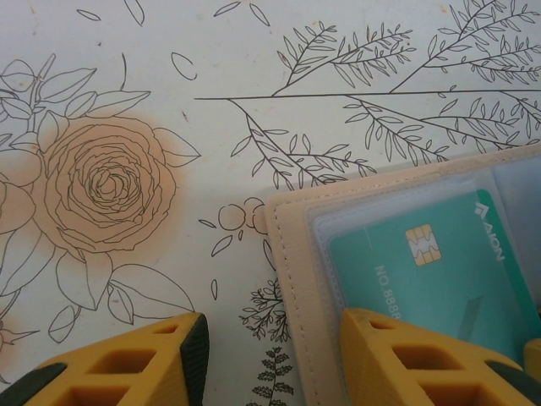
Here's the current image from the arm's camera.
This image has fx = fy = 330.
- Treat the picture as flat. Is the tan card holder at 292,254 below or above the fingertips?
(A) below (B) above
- B
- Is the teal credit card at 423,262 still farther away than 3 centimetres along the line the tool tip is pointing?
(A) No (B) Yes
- A
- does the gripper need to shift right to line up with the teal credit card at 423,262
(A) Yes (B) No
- A
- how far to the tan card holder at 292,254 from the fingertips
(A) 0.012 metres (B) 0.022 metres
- B
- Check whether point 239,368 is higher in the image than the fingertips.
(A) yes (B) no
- B
